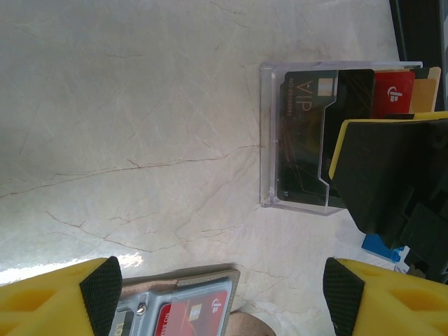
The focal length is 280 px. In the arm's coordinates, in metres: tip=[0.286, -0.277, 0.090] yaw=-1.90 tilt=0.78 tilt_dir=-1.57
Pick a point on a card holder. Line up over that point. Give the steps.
Card holder: pixel (177, 298)
Where the gripper would land: (127, 214)
Offset right in the picture ≈ 0.023 m
Offset up in the picture ≈ -0.057 m
Picture right, in the arm's axes = (cos(yaw), sin(yaw)) = (cos(-1.90), sin(-1.90)) = (-0.323, -0.946)
Picture up, in the arm's axes = (-sin(yaw), cos(yaw)) = (0.946, -0.323)
Move = offset right × picture right + offset up × picture up = 0.023 × (-0.323, -0.946) + (-0.057) × (0.946, -0.323) = (-0.061, -0.003) m
Target = tip + move = (0.286, -0.277) + (-0.061, -0.003) = (0.225, -0.280) m
Length of the move = √((-0.061)² + (-0.003)²) = 0.061 m
Already lined up (within 0.02 m)? 0.061 ≥ 0.02, so no
